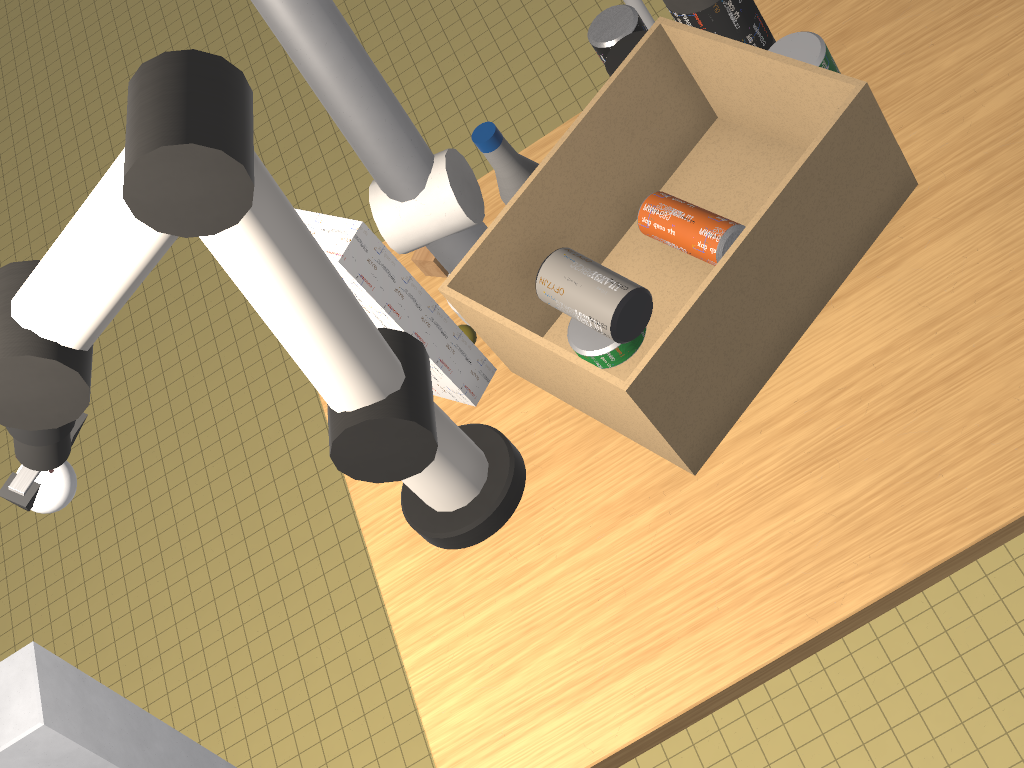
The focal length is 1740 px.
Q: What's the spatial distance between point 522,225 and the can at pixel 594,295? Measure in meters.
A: 0.13 m
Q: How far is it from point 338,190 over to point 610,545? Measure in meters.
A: 2.07 m
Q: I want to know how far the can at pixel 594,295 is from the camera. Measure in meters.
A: 1.85 m
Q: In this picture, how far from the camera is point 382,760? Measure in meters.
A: 2.87 m
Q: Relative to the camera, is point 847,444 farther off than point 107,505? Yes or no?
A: no
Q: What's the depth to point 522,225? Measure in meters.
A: 1.91 m
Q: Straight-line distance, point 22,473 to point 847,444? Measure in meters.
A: 0.83 m
